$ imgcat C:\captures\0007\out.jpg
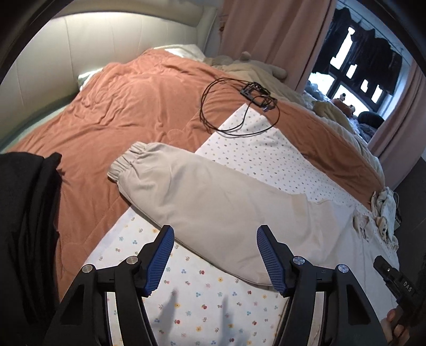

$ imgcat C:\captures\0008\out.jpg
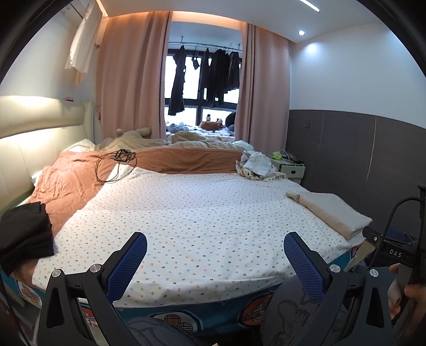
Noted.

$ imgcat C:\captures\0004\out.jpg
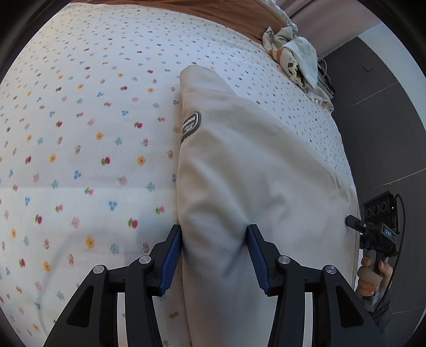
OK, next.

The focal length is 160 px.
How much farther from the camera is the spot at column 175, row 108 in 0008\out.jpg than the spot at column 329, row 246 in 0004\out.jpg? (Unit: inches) 72.7 inches
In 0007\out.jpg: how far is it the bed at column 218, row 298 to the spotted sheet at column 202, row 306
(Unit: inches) 1.0 inches
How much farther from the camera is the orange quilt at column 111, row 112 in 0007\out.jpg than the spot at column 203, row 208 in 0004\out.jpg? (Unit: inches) 10.1 inches
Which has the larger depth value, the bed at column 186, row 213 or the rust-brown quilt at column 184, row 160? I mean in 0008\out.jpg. the rust-brown quilt
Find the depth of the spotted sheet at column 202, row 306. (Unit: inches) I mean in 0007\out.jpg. 6.5 inches
